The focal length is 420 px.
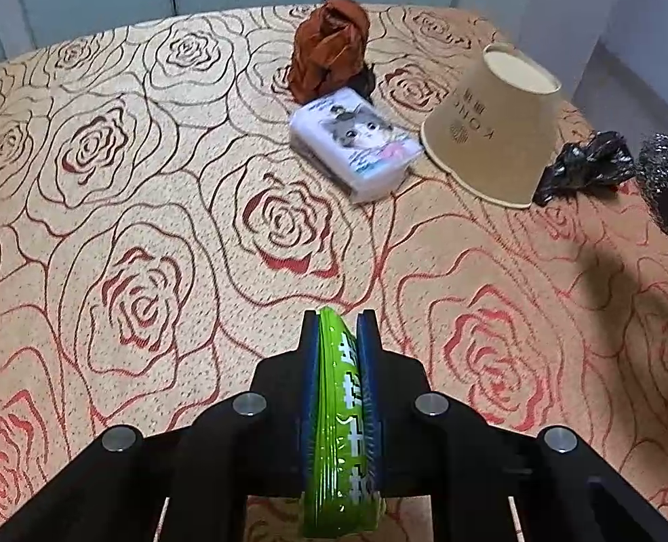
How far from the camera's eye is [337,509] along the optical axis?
0.079 meters

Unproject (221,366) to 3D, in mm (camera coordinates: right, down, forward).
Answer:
(-53, 46, 191)

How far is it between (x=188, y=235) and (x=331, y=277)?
0.086 m

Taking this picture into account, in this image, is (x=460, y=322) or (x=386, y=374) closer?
(x=386, y=374)

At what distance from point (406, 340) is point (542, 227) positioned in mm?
124

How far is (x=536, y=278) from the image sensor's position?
8.94 inches

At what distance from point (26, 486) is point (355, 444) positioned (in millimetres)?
178

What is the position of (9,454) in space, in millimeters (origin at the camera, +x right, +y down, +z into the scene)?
(-162, 100, 149)

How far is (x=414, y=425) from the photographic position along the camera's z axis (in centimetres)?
7.7

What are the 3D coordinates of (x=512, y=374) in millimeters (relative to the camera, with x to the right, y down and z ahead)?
(90, 55, 196)

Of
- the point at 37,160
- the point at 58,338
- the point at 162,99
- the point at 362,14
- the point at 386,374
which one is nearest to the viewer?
the point at 386,374

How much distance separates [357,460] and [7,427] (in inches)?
7.55

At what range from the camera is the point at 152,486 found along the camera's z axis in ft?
0.215

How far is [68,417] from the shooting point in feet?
0.546

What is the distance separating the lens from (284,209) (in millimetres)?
242

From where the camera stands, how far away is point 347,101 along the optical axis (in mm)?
255

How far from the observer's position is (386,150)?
236 millimetres

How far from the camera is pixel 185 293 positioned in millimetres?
209

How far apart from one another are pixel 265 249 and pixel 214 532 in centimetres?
18.5

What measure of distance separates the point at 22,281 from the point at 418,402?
0.238 m

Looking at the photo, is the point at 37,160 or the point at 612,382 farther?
the point at 37,160

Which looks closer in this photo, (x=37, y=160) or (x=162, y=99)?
(x=37, y=160)

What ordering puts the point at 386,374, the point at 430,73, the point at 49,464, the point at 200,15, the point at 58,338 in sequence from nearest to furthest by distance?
the point at 386,374 → the point at 49,464 → the point at 58,338 → the point at 430,73 → the point at 200,15
